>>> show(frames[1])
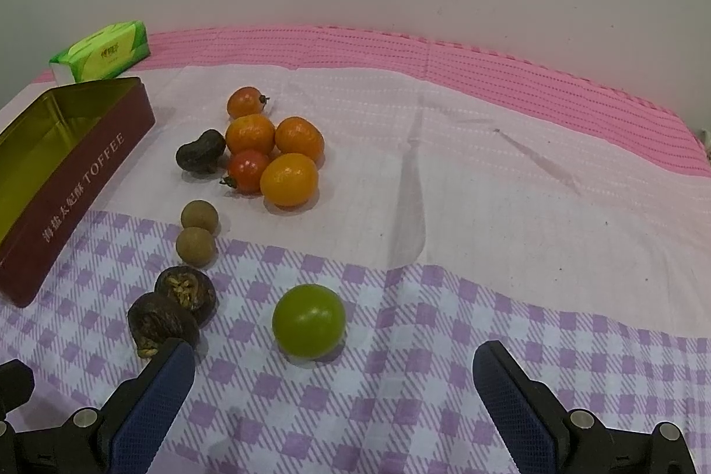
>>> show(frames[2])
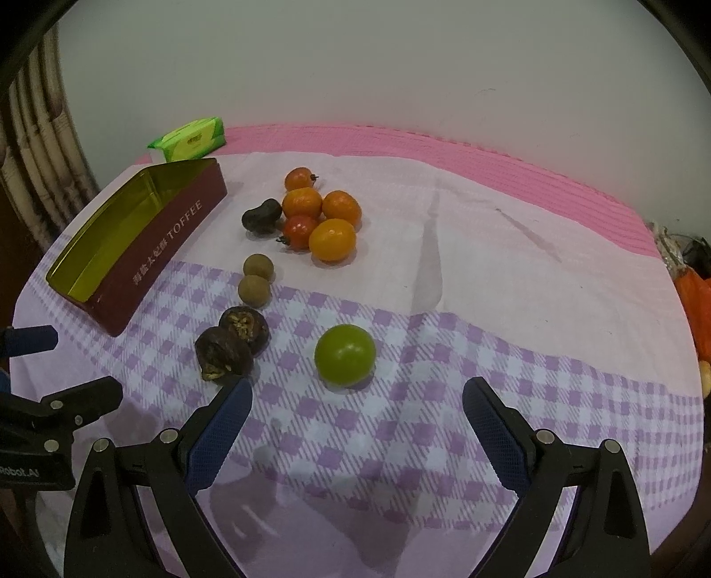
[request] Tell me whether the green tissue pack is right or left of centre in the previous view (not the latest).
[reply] Left.
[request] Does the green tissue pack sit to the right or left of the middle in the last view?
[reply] Left.
